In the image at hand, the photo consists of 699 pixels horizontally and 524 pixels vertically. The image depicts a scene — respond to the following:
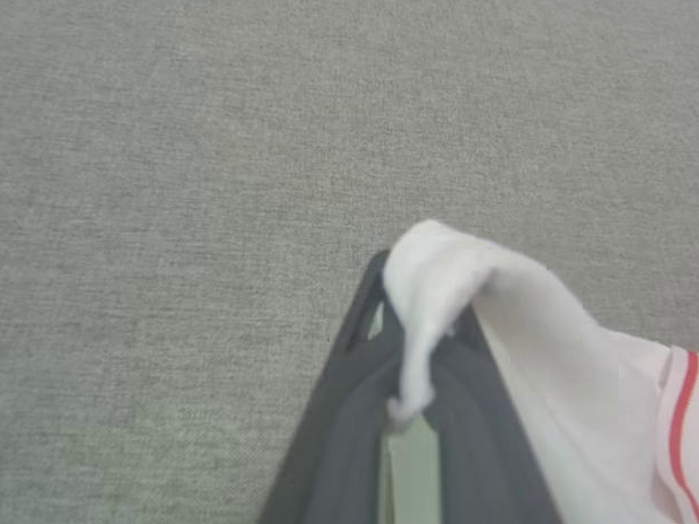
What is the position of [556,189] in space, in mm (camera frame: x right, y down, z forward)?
(83, -30, 215)

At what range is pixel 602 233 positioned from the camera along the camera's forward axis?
0.20 meters

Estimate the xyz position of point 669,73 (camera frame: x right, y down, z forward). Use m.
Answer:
(0.172, -0.102, 0.272)

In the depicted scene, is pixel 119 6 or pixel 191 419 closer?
pixel 191 419

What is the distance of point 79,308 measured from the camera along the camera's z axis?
17.4cm

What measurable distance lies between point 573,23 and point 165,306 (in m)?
0.26

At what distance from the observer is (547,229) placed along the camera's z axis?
20.4cm

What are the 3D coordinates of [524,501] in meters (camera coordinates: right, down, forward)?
(0.019, 0.026, 0.059)

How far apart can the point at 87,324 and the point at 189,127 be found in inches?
3.26

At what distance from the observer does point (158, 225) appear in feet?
0.63

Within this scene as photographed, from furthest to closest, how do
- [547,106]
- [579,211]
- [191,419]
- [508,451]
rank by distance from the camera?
1. [547,106]
2. [579,211]
3. [191,419]
4. [508,451]

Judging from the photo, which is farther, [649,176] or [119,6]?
[119,6]

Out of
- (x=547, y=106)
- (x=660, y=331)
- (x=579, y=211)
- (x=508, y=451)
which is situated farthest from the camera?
(x=547, y=106)

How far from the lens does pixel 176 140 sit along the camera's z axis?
0.21 meters

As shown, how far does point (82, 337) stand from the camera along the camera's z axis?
169 millimetres

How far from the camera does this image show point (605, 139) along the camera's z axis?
0.768 feet

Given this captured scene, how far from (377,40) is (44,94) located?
0.14 metres

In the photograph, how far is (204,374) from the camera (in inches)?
6.57

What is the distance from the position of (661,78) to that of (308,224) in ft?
0.69

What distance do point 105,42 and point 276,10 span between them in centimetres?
7.6

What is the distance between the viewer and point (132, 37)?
243mm

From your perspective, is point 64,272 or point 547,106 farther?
point 547,106

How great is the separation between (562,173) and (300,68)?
0.12 metres
